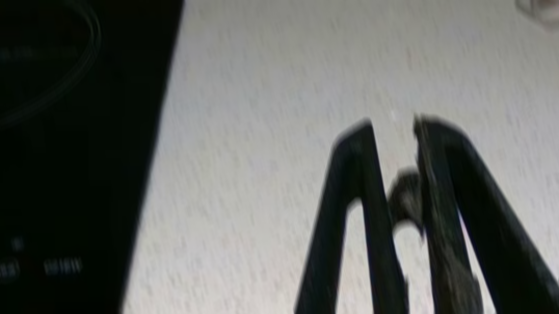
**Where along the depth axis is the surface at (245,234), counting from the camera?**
40 cm

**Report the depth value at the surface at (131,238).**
41 cm

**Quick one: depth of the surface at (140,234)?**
42 cm

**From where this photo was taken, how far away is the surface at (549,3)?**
51 cm

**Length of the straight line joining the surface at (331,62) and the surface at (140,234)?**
19 cm

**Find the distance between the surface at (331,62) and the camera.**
51 cm

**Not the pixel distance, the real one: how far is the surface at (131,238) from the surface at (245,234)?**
7 cm

